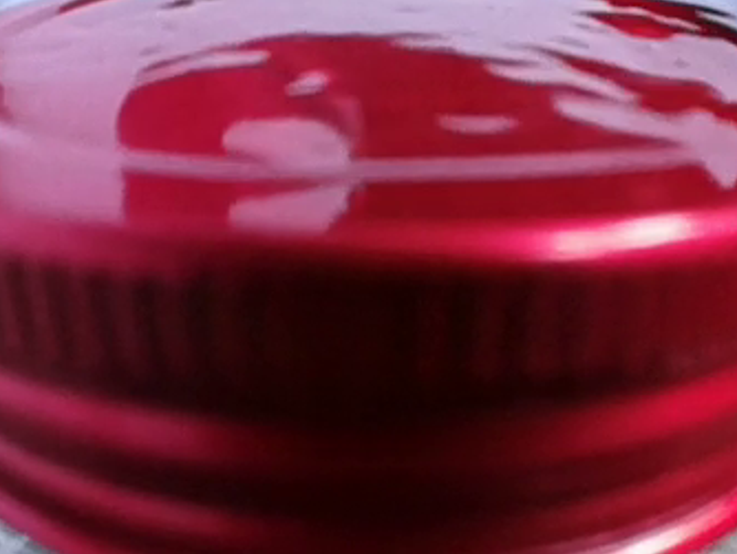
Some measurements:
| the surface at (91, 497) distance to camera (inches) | 1.6 |
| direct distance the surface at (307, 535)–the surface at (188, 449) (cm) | 0.8 |
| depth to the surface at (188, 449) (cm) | 3.9 |
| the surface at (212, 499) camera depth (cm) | 4.0 |
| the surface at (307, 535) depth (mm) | 40 |
